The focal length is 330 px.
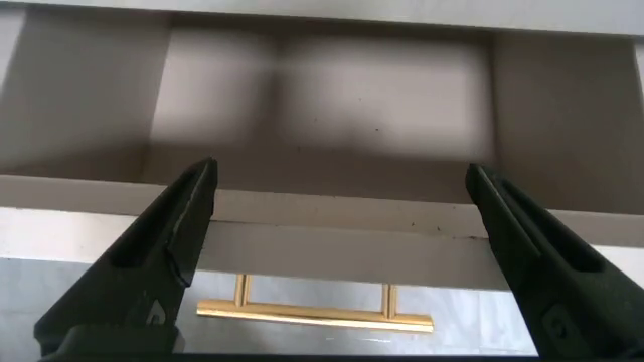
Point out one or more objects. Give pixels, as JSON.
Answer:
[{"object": "gold handle", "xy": [316, 314]}]

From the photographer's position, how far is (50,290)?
23.71 inches
